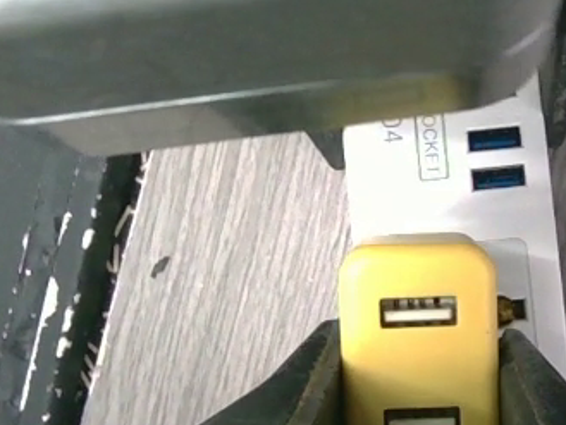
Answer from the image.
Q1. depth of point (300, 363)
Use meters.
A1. 0.121

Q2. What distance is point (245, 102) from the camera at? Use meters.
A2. 0.055

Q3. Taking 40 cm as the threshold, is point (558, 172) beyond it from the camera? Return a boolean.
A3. False

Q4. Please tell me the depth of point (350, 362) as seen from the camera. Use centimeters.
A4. 12.1

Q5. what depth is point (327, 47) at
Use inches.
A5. 1.8

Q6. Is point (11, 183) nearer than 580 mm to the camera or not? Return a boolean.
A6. True

